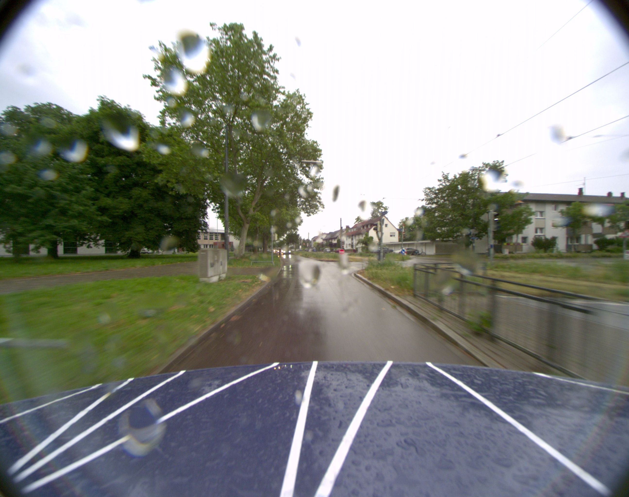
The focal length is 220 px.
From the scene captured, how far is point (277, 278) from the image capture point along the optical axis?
1244cm

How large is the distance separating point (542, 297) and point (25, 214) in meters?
23.2

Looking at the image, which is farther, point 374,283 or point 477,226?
point 477,226

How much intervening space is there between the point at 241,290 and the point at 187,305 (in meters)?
2.88

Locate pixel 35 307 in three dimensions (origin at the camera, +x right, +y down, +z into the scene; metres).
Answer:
(-6.00, 1.22, 4.73)

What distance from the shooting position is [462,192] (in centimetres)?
3315

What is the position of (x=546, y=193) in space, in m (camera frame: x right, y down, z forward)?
(45.10, -11.17, 43.22)

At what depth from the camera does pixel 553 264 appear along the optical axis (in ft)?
35.9

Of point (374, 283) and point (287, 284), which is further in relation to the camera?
point (287, 284)

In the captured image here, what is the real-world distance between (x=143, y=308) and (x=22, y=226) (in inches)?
548

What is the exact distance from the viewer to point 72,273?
9.71 meters

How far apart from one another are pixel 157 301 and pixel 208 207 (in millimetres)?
21018

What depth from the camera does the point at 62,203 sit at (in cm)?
1294

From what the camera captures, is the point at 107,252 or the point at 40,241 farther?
the point at 107,252

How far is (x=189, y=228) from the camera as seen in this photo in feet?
72.3

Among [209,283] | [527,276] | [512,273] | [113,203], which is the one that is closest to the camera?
[209,283]

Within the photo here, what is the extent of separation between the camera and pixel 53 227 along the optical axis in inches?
499

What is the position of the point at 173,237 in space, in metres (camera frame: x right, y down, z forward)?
(-14.70, -1.39, 22.84)

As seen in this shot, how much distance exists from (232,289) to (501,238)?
128 feet

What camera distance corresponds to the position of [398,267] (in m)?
12.3

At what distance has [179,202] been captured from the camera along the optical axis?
22.1 m

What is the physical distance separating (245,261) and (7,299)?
15175mm

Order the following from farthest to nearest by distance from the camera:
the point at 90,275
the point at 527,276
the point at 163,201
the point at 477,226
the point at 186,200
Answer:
the point at 477,226, the point at 186,200, the point at 163,201, the point at 527,276, the point at 90,275
